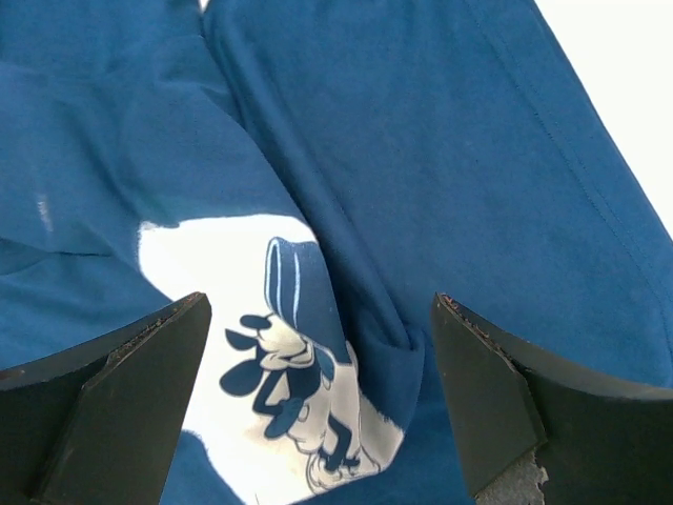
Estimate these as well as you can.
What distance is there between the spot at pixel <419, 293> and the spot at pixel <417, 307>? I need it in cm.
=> 0.8
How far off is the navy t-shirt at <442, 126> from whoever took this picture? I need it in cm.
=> 22.6
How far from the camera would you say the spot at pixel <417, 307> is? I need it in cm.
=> 23.4
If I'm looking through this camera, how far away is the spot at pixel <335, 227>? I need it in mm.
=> 213
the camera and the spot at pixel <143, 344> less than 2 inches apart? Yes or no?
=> No.
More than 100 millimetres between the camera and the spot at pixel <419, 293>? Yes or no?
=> Yes.
